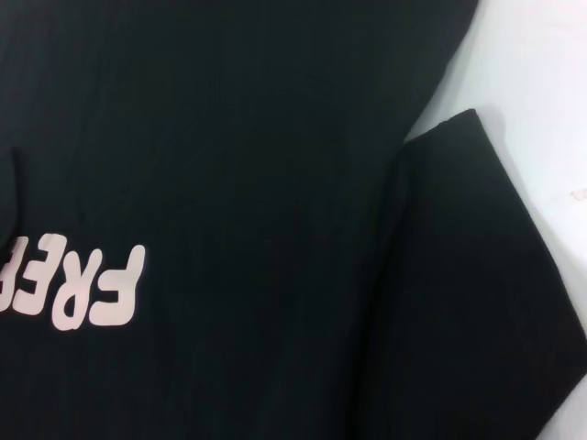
What's the distance to the surface at [1, 70] from the camera position? Answer: 477 mm
Of the two, the surface at [165, 422] and the surface at [23, 352], which is closest to the camera? Answer: the surface at [165, 422]
Compare the surface at [284, 358] with the surface at [498, 419]: which one is closer to the camera? Answer: the surface at [498, 419]
what depth is the surface at [18, 283] at Answer: 366 mm
Give the depth of the surface at [506, 217] relative to the camera. Answer: 215 mm
